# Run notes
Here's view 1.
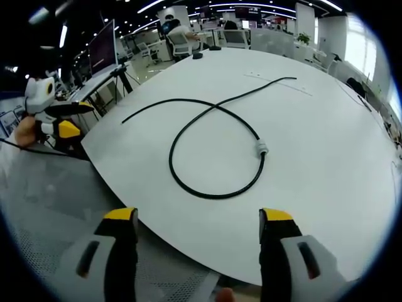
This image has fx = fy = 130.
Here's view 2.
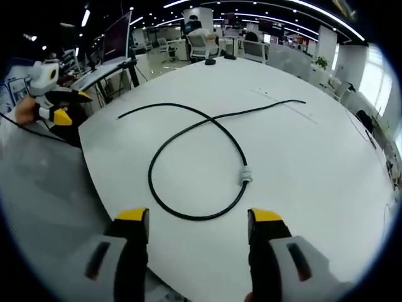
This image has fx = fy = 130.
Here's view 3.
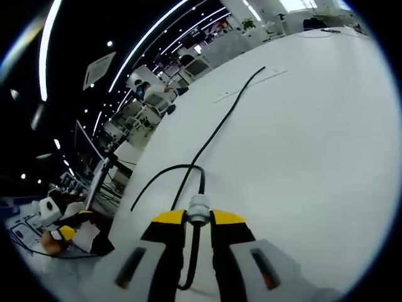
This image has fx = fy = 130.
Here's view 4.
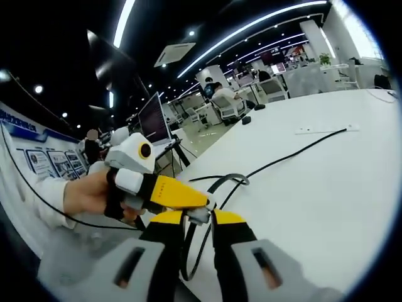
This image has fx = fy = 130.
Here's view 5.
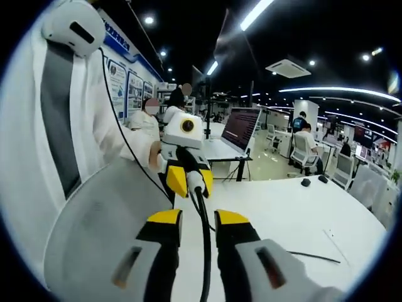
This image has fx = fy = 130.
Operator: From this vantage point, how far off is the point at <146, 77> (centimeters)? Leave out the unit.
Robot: 308.8
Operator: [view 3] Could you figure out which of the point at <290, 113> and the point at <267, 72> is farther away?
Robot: point at <267, 72>
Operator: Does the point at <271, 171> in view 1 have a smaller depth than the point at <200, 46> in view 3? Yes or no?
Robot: yes
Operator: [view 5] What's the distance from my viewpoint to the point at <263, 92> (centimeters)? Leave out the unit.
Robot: 519.8
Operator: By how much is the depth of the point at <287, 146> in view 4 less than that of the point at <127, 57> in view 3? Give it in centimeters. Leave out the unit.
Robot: 282.2
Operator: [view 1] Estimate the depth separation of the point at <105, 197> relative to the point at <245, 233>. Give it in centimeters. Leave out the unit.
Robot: 7.0
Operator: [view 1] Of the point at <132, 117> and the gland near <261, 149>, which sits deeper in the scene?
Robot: point at <132, 117>
